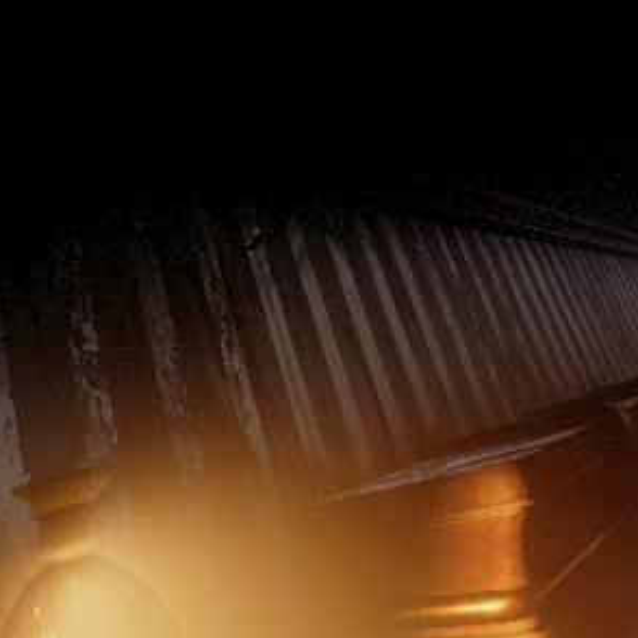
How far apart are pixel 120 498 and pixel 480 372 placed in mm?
1855

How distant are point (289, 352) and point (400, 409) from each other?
20.7 inches

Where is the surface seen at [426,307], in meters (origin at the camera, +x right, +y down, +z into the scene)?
(0.38, -0.06, 2.74)

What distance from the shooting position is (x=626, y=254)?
586 centimetres

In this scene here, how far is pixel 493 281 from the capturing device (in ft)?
11.3

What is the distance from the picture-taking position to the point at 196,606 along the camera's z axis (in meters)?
1.43

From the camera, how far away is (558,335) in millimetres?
3888

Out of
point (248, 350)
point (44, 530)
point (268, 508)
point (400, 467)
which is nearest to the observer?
point (44, 530)

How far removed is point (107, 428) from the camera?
137 centimetres

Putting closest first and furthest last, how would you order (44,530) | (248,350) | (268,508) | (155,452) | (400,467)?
(44,530), (155,452), (268,508), (248,350), (400,467)

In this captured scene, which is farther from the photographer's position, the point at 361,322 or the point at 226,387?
the point at 361,322

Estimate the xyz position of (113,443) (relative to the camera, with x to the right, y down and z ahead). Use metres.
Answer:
(-0.41, 0.24, 1.37)

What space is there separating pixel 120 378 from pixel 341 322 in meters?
0.92

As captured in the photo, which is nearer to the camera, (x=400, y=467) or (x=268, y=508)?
(x=268, y=508)

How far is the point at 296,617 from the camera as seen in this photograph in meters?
1.65

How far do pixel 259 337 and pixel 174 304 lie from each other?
0.98ft

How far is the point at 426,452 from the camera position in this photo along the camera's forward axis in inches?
89.8

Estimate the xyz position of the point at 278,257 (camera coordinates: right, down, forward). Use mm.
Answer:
(-127, -185, 2058)

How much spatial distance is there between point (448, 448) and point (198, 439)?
0.93 meters

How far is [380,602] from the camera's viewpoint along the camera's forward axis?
5.85 feet

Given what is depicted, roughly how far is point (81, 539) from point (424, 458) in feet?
4.11

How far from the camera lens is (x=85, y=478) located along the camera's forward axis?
51.2 inches

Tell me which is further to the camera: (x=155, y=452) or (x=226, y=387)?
(x=226, y=387)
